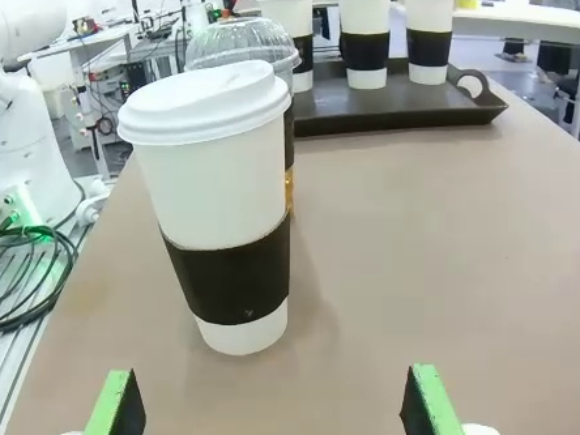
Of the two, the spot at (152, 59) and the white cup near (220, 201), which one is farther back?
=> the spot at (152, 59)
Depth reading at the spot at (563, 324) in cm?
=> about 28.7cm
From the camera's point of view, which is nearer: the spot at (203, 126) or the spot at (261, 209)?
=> the spot at (203, 126)
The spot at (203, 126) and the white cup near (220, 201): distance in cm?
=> about 4.1cm
